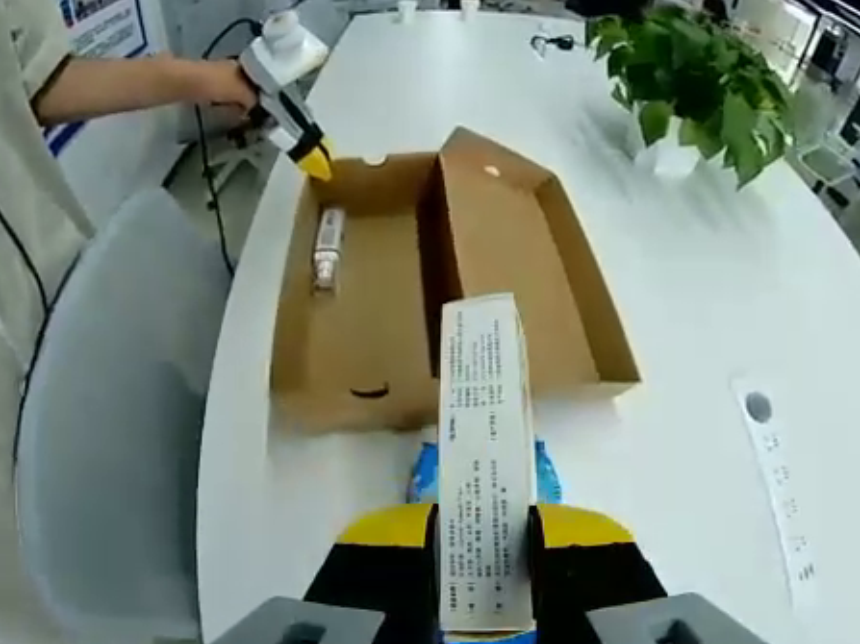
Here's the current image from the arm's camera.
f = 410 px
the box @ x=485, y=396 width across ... 28mm
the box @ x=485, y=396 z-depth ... 129mm
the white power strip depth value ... 386mm
